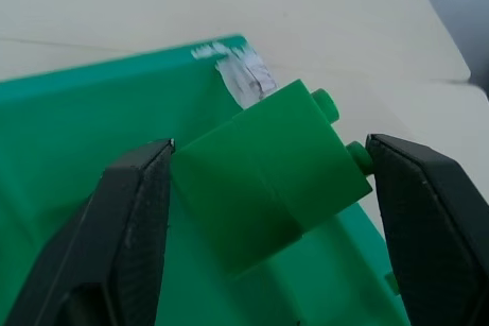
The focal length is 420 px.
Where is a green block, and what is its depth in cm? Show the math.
Pixel: (268, 172)
Edge pixels: (199, 218), (336, 135)
Size in pixels = √((336 − 199)² + (218 − 135)²) = 160 px
True size ≈ 3.8 cm
Depth = focal length × true size ÷ size in pixels = 420 × 3.8 ÷ 160 = 10.0 cm
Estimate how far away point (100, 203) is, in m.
0.068
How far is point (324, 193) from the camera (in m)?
0.098
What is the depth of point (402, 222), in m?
0.081
